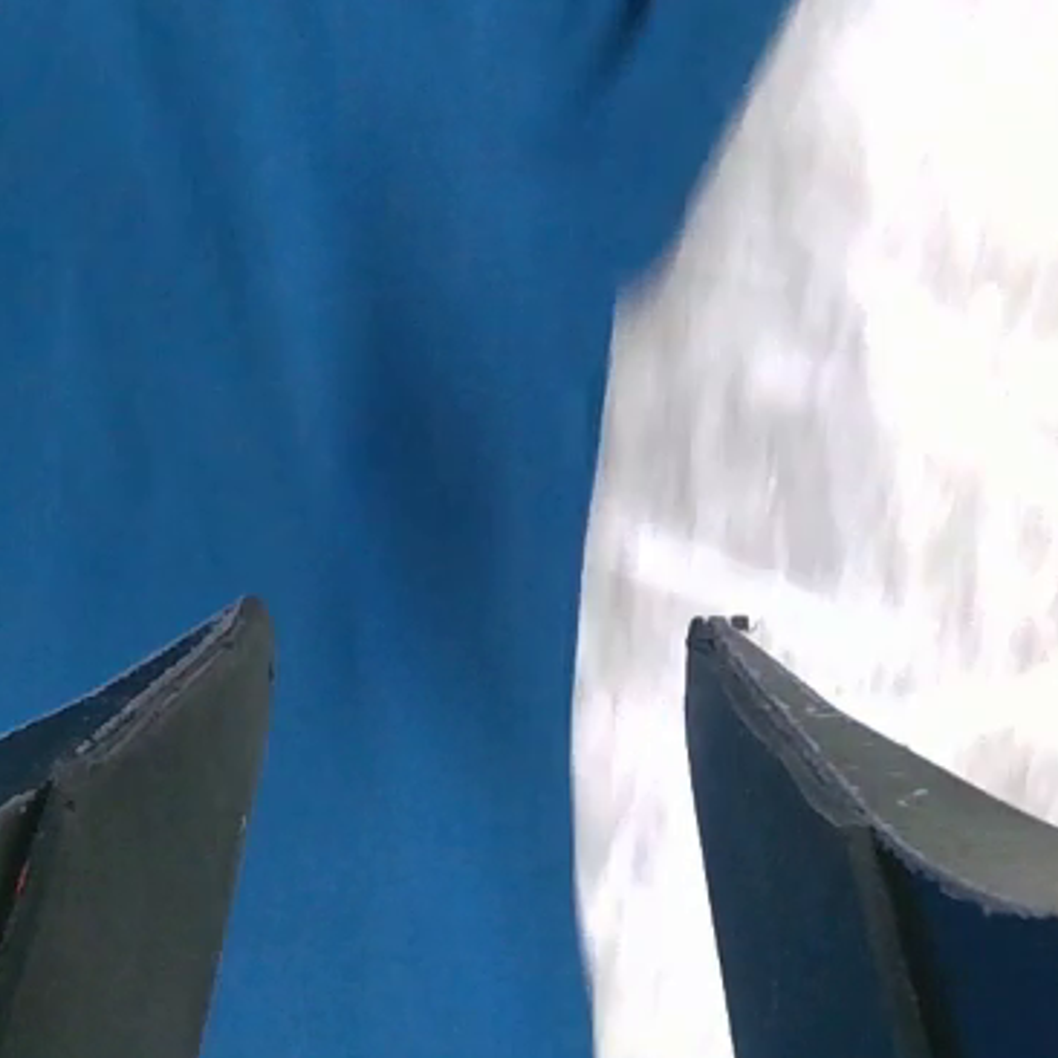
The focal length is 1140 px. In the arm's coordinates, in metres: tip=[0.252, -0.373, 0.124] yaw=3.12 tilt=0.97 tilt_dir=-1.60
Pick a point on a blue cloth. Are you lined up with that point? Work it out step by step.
Blue cloth: at (33, 241)
Spot straight below the gripper: (490, 627)
Gap right in the image ≈ -0.106 m
Gap up in the image ≈ 0.087 m
Image right, in the arm's axes = (cos(yaw), sin(yaw)) = (cos(3.12), sin(3.12)) = (-1.000, 0.022)
Image up, in the arm's axes = (-sin(yaw), cos(yaw)) = (-0.022, -1.000)
Move = gap right × image right + gap up × image up = -0.106 × (-1.000, 0.022) + 0.087 × (-0.022, -1.000) = (0.104, -0.089) m
Target = tip + move = (0.252, -0.373) + (0.104, -0.089) = (0.356, -0.462) m
Length of the move = √(0.104² + (-0.089)²) = 0.137 m
Lined up (within 0.02 m)? 0.137 ≥ 0.02, so no
